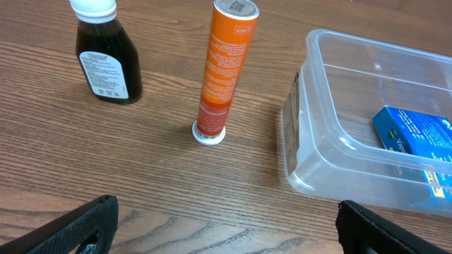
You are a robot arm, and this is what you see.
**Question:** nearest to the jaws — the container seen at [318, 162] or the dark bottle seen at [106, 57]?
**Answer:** the container

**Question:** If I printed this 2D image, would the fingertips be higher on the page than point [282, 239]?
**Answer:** yes

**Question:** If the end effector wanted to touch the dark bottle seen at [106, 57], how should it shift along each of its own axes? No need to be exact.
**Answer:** 10 cm left / 4 cm up / 13 cm forward

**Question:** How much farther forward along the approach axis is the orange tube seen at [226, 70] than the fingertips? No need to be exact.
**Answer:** 9 cm

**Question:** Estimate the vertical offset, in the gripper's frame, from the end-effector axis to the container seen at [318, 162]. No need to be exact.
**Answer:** 3 cm down

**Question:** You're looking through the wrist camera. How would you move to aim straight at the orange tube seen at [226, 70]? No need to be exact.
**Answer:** 0 cm right / 4 cm up

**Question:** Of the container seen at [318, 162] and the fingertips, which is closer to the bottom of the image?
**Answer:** the fingertips

